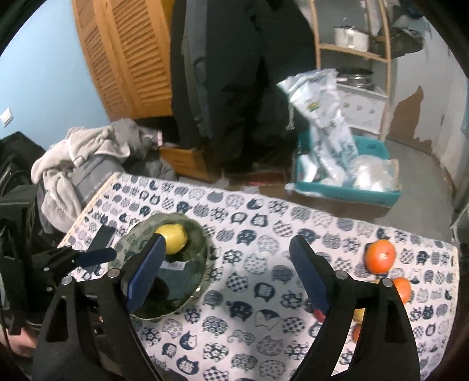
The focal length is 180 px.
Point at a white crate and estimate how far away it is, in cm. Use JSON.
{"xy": [362, 106], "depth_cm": 47.4}
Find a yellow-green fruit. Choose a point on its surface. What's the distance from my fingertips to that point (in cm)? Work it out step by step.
Where the fingertips would meet: pixel (228, 239), depth ~ 12.9 cm
Yellow-green fruit: pixel (175, 234), depth ~ 35.6 cm
Forward = object depth - fingertip depth = 35.6 - 12.9 = 22.7 cm
Right of the fingertips ~ -10.8 cm
Down from the fingertips ~ 5.7 cm
Distance = sqrt(forward**2 + right**2 + down**2) = sqrt(22.7**2 + (-10.8)**2 + 5.7**2) = 25.8 cm
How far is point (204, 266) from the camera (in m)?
0.301
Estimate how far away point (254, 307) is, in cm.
25.3
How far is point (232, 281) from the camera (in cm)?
28.3
